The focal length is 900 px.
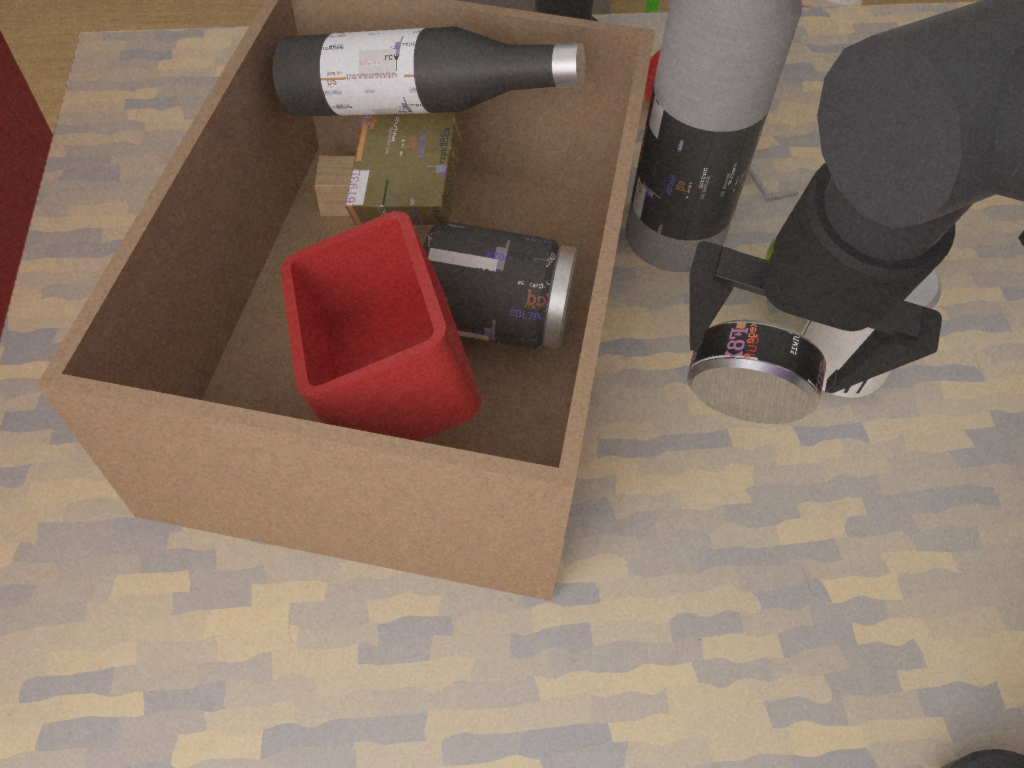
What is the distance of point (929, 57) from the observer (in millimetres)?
308

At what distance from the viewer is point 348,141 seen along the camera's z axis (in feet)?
2.729

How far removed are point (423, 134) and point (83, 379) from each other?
318 mm

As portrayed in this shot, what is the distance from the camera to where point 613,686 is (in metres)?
0.581

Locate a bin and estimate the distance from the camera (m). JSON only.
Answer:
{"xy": [370, 321], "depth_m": 0.649}

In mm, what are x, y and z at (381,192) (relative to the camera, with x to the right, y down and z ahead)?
(-98, -144, 673)

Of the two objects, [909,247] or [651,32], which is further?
[651,32]

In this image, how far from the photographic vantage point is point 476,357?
2.352 ft

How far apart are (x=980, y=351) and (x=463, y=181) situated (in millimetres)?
468

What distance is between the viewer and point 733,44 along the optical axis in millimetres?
588

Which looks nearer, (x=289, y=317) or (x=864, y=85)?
(x=864, y=85)

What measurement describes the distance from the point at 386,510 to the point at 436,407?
2.71 inches

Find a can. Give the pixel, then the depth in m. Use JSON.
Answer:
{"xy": [757, 372], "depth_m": 0.551}

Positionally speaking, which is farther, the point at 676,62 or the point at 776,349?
the point at 676,62

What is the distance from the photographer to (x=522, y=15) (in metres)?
0.692

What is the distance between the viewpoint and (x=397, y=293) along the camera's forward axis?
656mm

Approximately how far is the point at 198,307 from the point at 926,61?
50.9 centimetres

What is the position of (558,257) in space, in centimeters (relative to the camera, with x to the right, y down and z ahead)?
(3.5, -9.4, 66.9)

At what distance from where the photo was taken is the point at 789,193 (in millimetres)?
828
